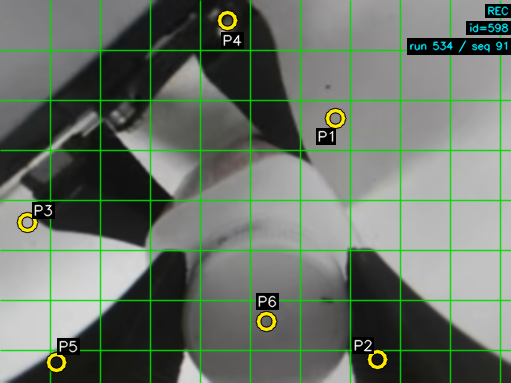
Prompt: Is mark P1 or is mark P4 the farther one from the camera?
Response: mark P1

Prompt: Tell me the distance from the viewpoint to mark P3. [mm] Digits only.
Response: 235

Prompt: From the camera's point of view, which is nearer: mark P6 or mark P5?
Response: mark P5

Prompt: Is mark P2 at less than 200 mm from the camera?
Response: yes

